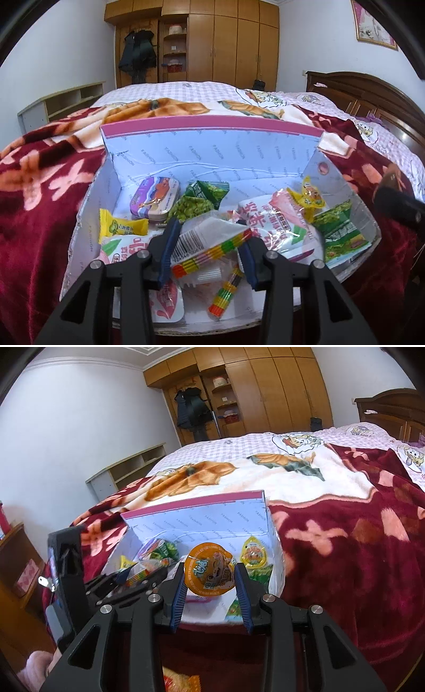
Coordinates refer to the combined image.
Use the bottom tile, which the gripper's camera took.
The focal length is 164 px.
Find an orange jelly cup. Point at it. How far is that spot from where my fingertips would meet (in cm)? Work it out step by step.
Where the fingertips would meet: at (214, 570), depth ≈ 12.9 cm
Orange jelly cup: at (210, 572), depth ≈ 10.6 cm
Ahead = object depth - fingertip depth = 10.6 - 12.9 = -2.3 cm
Right of the fingertips ≈ -0.3 cm
Down from the fingertips ≈ -0.5 cm
Distance = √(ahead² + right² + down²) = √((-2.3)² + (-0.3)² + (-0.5)²) = 2.4 cm
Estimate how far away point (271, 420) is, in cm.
211.2
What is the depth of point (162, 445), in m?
2.000
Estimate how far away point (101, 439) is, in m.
1.379
